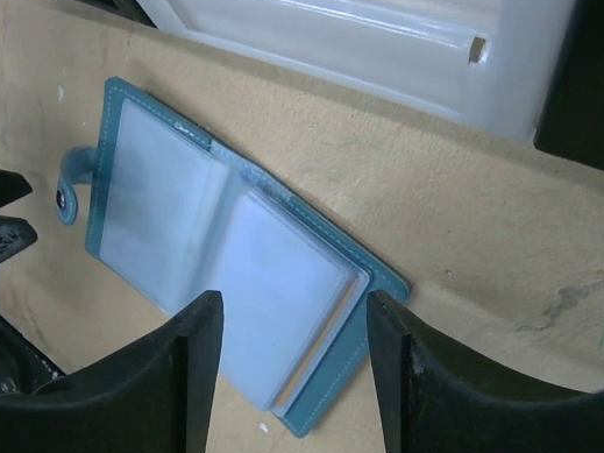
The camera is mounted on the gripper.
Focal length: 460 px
Query: From the camera's point of view, is point (85, 356) more than 16cm away?
Result: Yes
Query: Distance between point (407, 452) and the card holder near (222, 269) please
Result: Around 12.4cm, point to point.
Query: distance point (85, 356) and point (319, 149)
Result: Just about 26.1cm.
Query: Which is the more distant of the card holder near (222, 269) and point (319, 149)?
Result: The card holder near (222, 269), it's more distant.
Query: Give the depth of point (407, 452) relative to the camera.
Result: It's about 9.3cm away.
Query: What's the distance from my viewpoint to point (189, 4)?
Result: Close to 13.2cm.
Query: So how far is point (189, 4) from point (532, 397)?
Result: About 12.8cm, straight-line.
